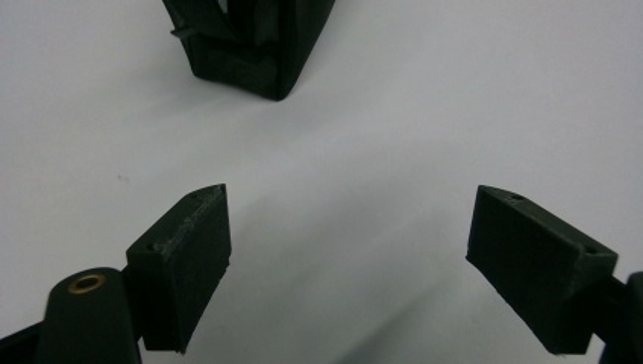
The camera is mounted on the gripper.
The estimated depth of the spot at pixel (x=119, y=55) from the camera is 194 mm.
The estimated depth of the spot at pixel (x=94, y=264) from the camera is 135 mm.
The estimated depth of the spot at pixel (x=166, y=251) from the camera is 65 mm.
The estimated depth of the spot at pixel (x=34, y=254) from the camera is 137 mm.
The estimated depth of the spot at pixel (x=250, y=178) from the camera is 154 mm.
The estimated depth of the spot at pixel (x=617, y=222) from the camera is 142 mm.
